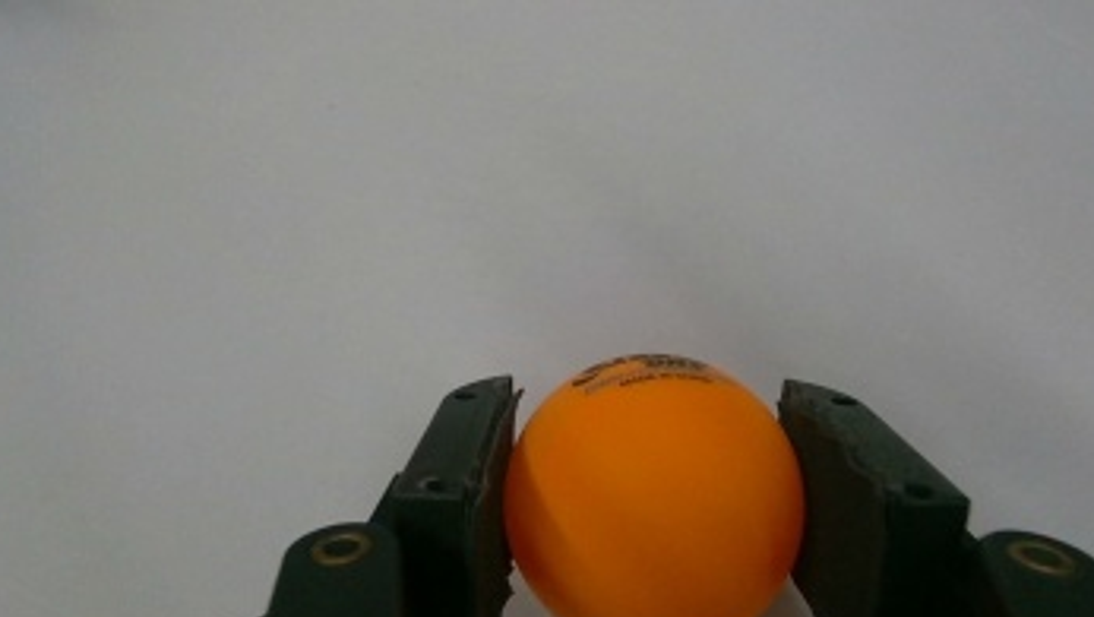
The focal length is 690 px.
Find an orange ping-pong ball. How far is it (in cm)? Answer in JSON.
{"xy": [652, 511], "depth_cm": 7.2}
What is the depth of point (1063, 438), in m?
0.120
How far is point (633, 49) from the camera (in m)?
0.172
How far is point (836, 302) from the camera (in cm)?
13.5
